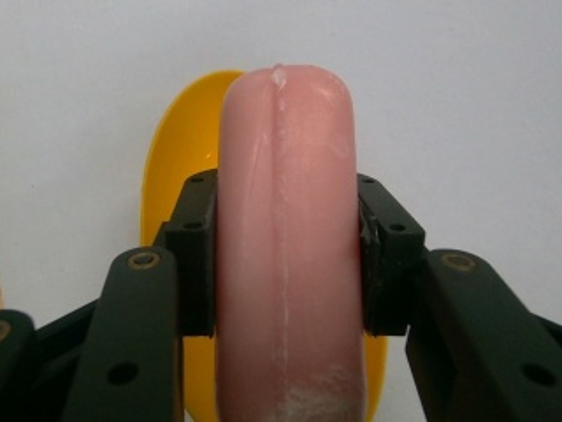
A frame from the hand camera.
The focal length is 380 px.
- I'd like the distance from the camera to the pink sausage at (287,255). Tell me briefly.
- From the lens, the pink sausage at (287,255) is about 6.8 cm away.
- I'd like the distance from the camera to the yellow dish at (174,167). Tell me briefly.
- From the lens, the yellow dish at (174,167) is about 13.1 cm away.
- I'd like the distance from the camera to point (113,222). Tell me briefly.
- From the lens, point (113,222) is about 17.0 cm away.
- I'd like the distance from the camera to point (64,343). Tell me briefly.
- From the lens, point (64,343) is about 6.5 cm away.
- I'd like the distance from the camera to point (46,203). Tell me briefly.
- From the lens, point (46,203) is about 16.9 cm away.
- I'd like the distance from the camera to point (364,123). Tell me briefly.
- From the lens, point (364,123) is about 19.4 cm away.
